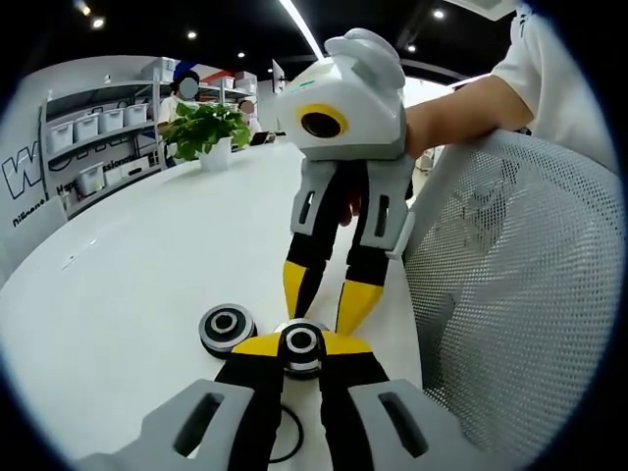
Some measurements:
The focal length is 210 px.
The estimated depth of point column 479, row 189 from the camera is sixteen centimetres.
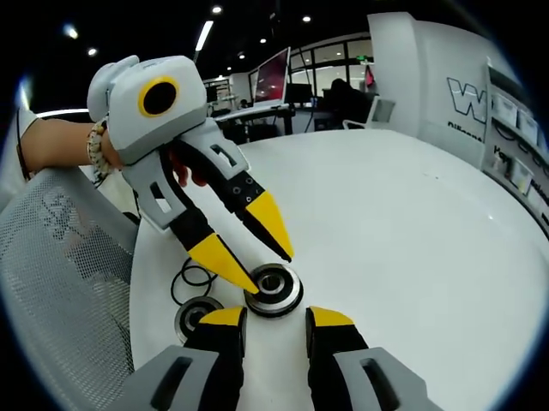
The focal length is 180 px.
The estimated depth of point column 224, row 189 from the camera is twelve centimetres.
